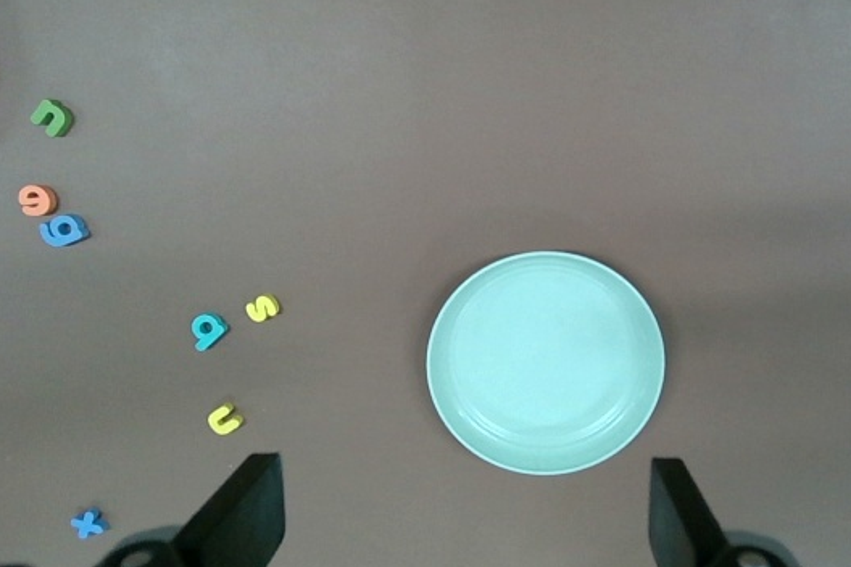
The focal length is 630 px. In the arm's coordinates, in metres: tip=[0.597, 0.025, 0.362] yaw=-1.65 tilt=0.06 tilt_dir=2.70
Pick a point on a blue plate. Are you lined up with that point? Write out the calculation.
Blue plate: at (547, 345)
Spot straight below the gripper: (505, 240)
Offset right in the picture: about 0.034 m
Offset up in the picture: about -0.093 m
Picture right, in the arm's axes = (cos(yaw), sin(yaw)) = (cos(-1.65), sin(-1.65)) = (-0.079, -0.997)
Picture up, in the arm's axes = (-sin(yaw), cos(yaw)) = (0.997, -0.079)
Move = offset right * picture right + offset up * picture up = 0.034 * (-0.079, -0.997) + (-0.093) * (0.997, -0.079) = (-0.095, -0.027) m
Target = tip + move = (0.597, 0.025) + (-0.095, -0.027) = (0.502, -0.002) m
Distance to move = sqrt((-0.095)^2 + (-0.027)^2) = 0.099 m
Lined up (within 0.02 m)? 0.099 >= 0.02, so no
